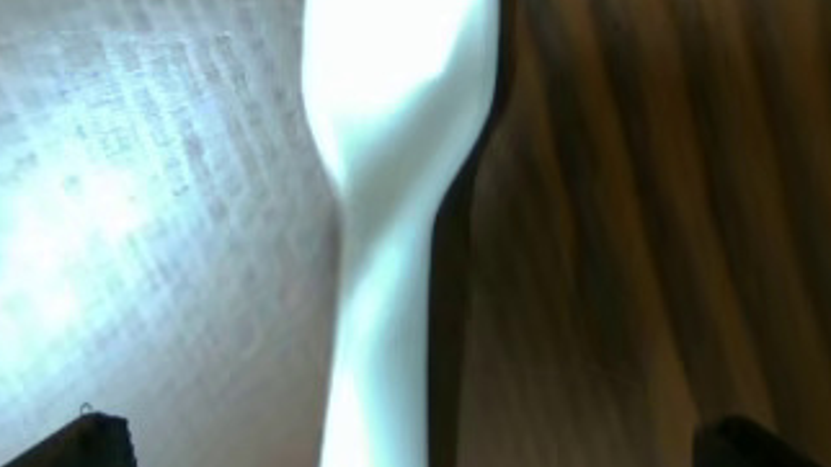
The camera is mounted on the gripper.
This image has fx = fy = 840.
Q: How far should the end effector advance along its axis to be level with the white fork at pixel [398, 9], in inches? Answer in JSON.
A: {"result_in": 1.6}
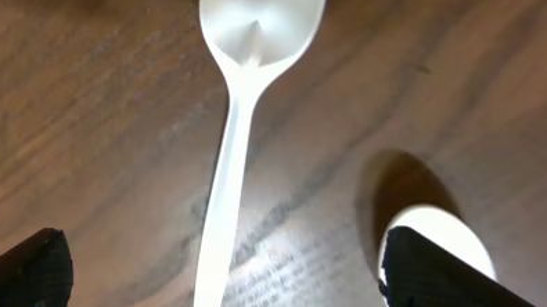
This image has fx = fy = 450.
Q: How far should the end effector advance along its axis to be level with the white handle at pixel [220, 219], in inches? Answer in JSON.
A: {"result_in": 2.4}
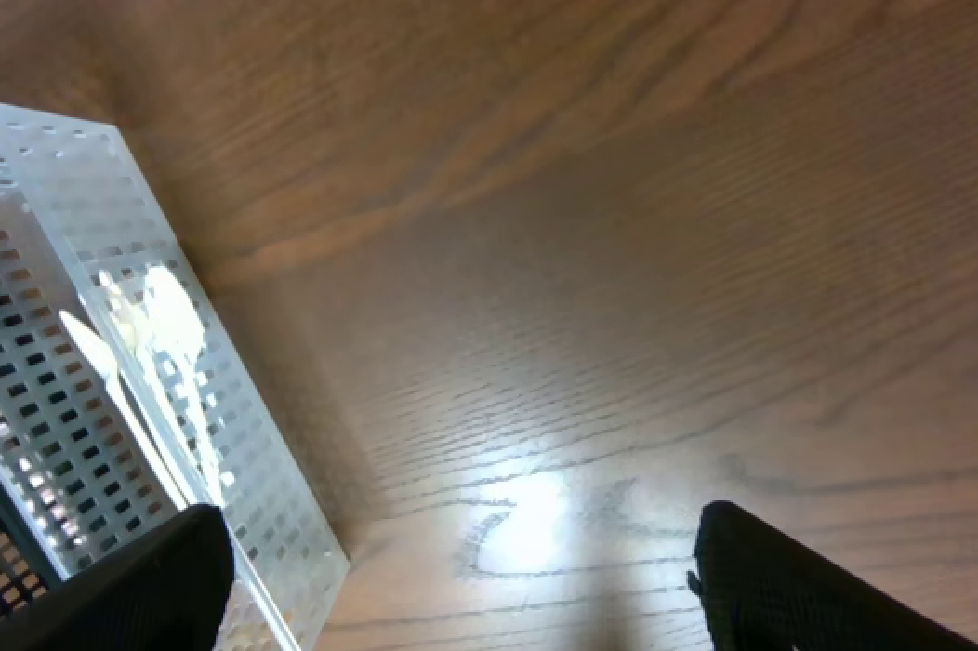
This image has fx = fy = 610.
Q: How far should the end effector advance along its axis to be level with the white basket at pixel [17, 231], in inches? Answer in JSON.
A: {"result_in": 11.9}
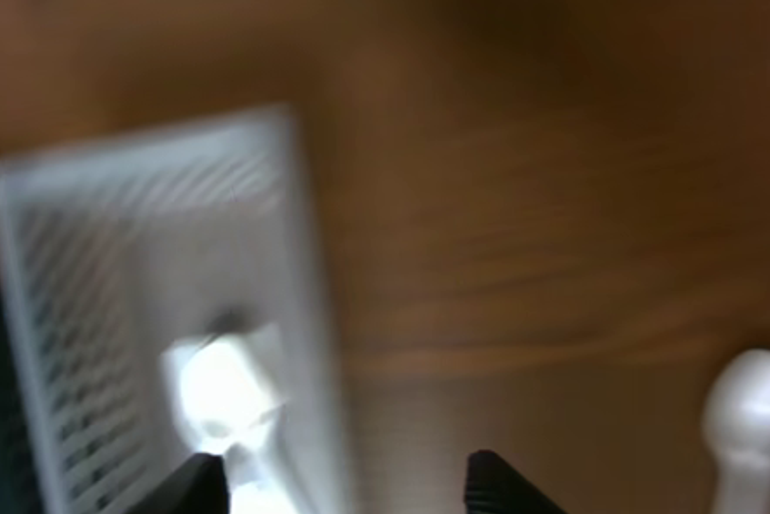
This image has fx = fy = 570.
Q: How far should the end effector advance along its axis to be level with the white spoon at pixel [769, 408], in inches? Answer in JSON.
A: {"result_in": 6.9}
